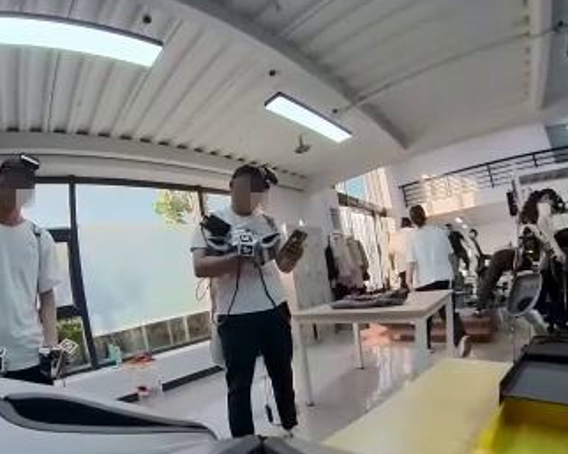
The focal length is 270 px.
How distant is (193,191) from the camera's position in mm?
9090

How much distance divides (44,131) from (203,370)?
25.150 ft

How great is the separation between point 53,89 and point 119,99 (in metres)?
1.437

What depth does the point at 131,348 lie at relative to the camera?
248.05 inches

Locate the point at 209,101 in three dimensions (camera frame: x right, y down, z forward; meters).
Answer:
(-1.743, -3.104, 6.504)

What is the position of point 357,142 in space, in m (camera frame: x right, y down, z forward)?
(2.538, -3.016, 9.658)

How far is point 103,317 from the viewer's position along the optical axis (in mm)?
6061

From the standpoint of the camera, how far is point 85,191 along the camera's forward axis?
6637 millimetres

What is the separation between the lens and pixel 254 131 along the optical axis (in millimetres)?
8227

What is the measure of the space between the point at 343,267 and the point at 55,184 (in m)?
11.028

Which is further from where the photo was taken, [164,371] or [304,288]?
[304,288]

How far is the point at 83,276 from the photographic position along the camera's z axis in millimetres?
6033

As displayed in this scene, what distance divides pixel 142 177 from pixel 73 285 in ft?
12.240

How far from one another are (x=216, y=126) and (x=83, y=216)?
14.363 ft

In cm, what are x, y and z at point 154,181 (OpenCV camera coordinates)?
(-399.9, -158.5, 817.8)

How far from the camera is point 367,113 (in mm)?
7525

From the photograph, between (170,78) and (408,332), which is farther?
(408,332)

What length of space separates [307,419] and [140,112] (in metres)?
7.684

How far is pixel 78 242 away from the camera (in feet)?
20.175

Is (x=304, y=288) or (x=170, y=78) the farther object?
(x=304, y=288)

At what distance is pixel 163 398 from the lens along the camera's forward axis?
524.4 centimetres
